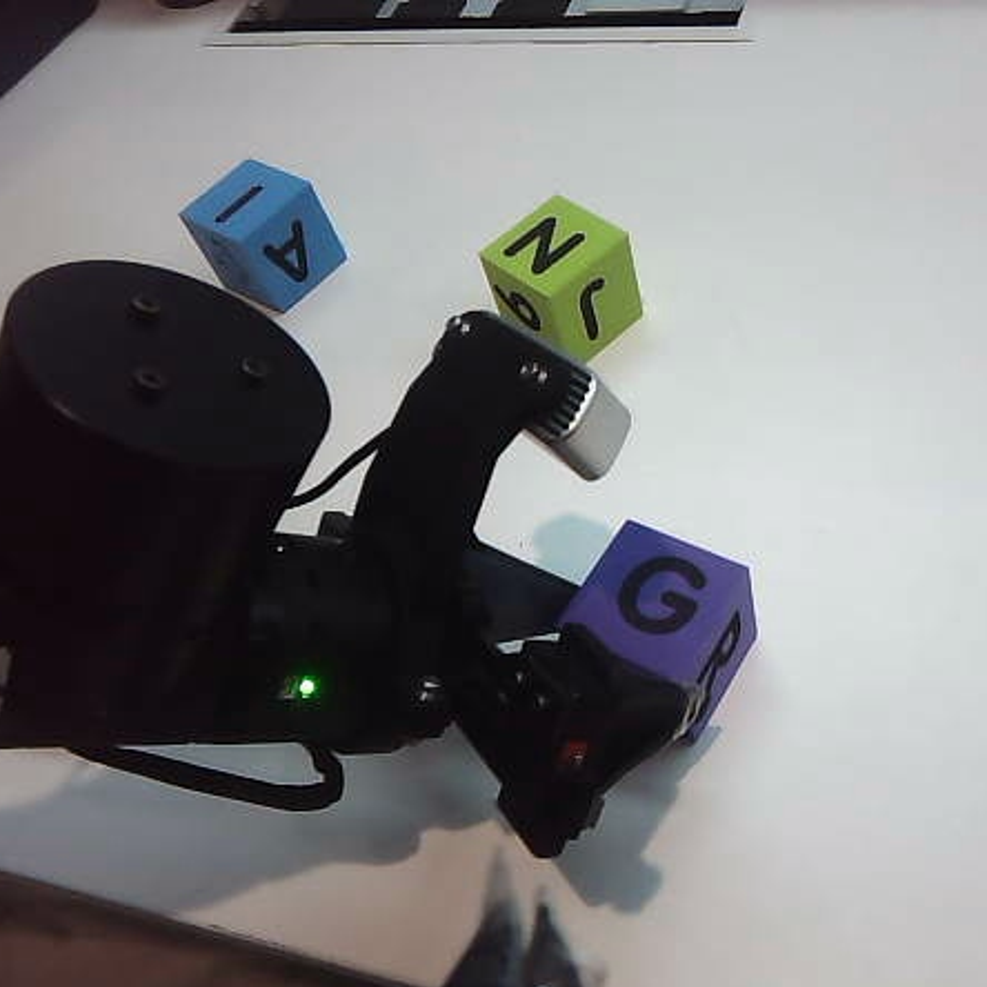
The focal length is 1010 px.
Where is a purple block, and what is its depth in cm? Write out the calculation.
Position in the image: (665, 601)
Endpoints: (592, 570), (736, 666)
Apparent span = √((736 - 592)² + (666 - 570)²) = 173 px
Actual span ≈ 6.3 cm
Depth = focal length · actual span / apparent span = 1010 · 6.3 / 173 = 36.8 cm
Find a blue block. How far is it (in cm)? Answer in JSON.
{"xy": [261, 227], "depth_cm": 51.2}
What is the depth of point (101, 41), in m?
0.757
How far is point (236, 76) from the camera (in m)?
0.696
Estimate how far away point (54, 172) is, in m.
0.666
